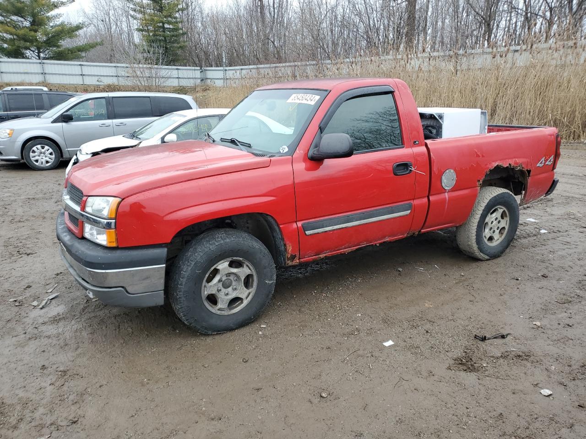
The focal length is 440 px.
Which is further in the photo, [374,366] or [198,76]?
[198,76]

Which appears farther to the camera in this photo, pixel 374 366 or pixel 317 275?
pixel 317 275

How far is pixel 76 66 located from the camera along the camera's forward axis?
91.6ft

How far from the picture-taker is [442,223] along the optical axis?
4.45 m

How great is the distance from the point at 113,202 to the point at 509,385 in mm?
2895

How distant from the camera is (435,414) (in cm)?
261

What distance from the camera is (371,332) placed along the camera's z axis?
348cm

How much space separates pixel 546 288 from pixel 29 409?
4360 millimetres

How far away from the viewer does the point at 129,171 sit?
10.9 ft

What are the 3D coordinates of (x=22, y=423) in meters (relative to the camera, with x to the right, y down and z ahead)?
(-1.59, 1.20, 2.57)

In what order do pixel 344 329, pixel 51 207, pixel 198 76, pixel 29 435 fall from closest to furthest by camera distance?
1. pixel 29 435
2. pixel 344 329
3. pixel 51 207
4. pixel 198 76

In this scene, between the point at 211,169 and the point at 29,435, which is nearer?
the point at 29,435

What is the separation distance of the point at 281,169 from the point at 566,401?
2.47 m

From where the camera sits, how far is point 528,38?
37.8 feet

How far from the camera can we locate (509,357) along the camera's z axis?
3.16 m

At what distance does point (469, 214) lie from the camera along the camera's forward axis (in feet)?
15.2

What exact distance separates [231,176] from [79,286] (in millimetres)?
2250

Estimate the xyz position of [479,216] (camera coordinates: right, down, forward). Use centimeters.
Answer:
(197, -3, 461)

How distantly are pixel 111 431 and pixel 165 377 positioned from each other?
0.52m

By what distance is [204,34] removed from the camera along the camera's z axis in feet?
110

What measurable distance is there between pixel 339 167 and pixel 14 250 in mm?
4164

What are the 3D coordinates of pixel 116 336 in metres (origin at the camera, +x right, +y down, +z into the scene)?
(-1.41, 0.93, 3.47)

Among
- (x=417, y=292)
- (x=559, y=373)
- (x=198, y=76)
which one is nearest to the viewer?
(x=559, y=373)
